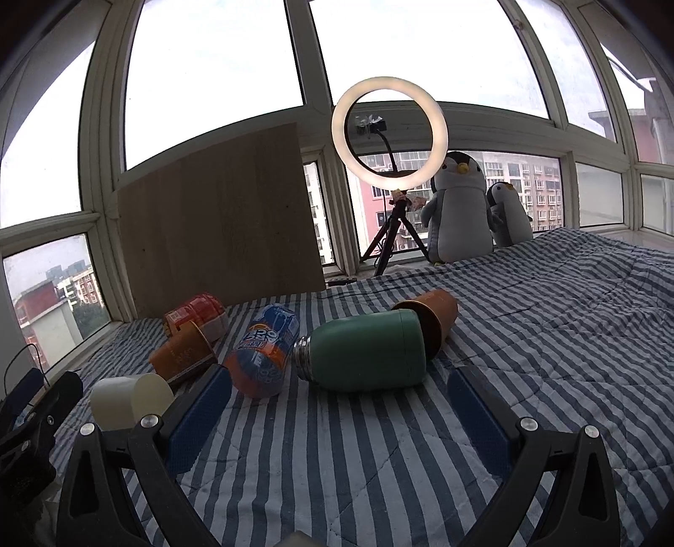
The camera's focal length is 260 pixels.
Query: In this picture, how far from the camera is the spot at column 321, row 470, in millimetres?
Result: From the lens, the spot at column 321, row 470 is about 166 millimetres away.
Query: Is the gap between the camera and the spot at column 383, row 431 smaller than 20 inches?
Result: yes
